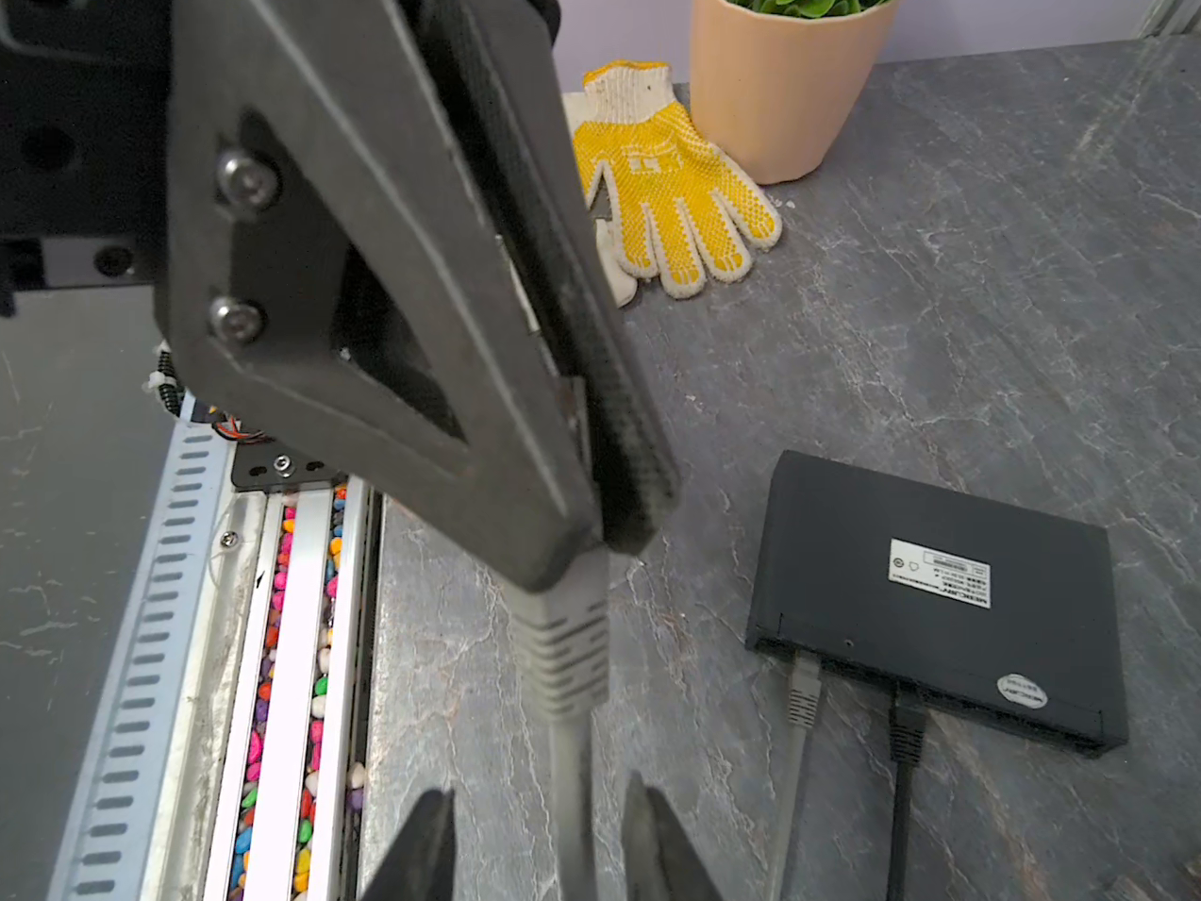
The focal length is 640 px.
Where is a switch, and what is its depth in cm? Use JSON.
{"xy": [936, 593], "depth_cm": 31.1}
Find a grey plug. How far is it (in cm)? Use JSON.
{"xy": [563, 647], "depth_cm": 8.6}
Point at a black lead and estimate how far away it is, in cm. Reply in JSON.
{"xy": [901, 721], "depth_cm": 29.2}
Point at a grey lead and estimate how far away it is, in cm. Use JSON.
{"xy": [802, 692], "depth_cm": 30.1}
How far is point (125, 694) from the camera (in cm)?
33.5
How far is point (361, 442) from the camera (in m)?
0.091
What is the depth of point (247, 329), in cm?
9.9
